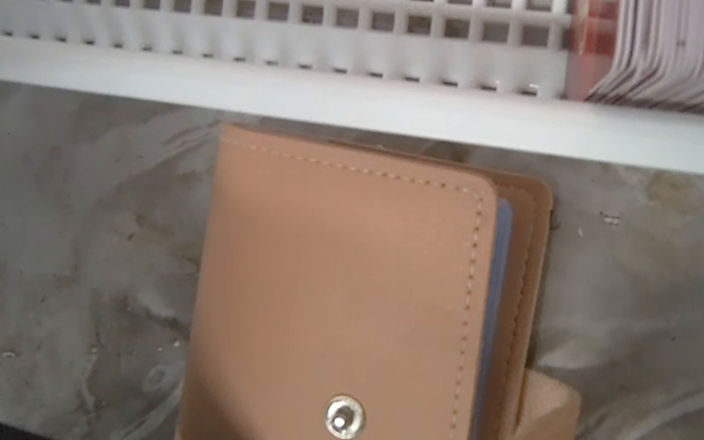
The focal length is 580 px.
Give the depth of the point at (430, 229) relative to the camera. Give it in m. 0.120
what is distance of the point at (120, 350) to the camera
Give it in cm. 18.1
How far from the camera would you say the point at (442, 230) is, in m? 0.119
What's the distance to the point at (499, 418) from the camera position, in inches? 5.0
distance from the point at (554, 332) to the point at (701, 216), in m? 0.041
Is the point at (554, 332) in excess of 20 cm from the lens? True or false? False.
